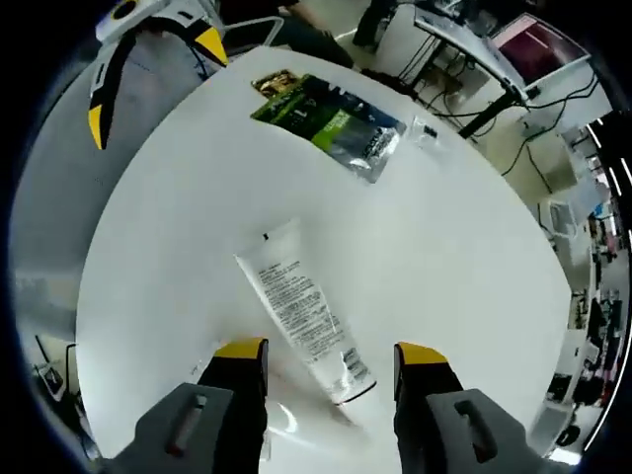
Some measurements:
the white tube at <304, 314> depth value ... 16 centimeters.
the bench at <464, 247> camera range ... 22 centimeters.
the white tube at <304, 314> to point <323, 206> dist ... 9 centimeters.
